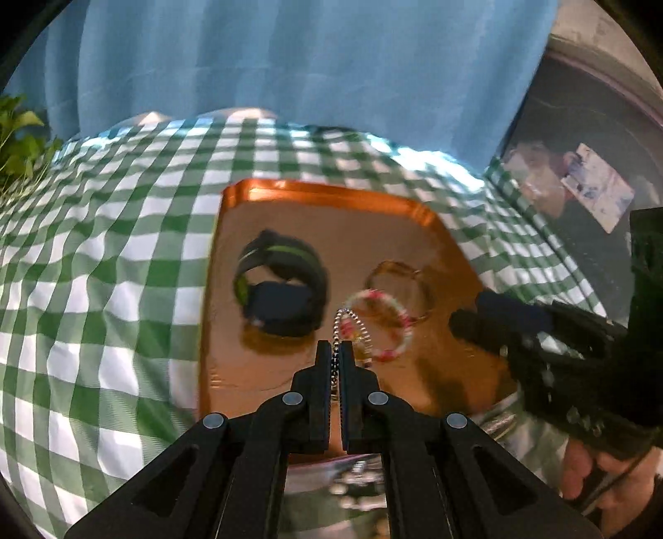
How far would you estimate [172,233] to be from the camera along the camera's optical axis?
18.9 cm

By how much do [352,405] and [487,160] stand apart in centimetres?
56.8

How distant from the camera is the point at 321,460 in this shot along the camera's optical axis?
0.118m

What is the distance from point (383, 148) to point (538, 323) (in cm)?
42.0

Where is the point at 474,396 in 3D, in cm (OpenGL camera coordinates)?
(11.5, -9.4, -16.7)

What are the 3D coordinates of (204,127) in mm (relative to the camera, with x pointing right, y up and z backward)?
(-226, 269, -349)

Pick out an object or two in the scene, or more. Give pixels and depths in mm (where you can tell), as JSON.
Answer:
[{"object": "gold bangle", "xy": [390, 265]}, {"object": "silver chain bracelet", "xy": [361, 328]}, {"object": "blue curtain", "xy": [290, 62], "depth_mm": 290}, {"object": "shiny dish", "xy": [276, 366], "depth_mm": 152}, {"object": "copper tray", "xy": [332, 198], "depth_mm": 275}, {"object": "black watch", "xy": [286, 307], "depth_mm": 152}]

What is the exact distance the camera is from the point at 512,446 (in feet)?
0.456

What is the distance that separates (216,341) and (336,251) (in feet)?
0.427

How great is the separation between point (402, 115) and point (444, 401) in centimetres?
43.5

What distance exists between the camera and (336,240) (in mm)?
240

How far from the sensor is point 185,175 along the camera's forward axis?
248 mm

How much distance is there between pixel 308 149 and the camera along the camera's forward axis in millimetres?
349

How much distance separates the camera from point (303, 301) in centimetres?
15.1

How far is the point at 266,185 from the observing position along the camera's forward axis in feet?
0.823

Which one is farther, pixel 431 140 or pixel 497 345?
pixel 431 140

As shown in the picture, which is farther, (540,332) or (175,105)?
(175,105)

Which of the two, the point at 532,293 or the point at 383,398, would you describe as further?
the point at 532,293
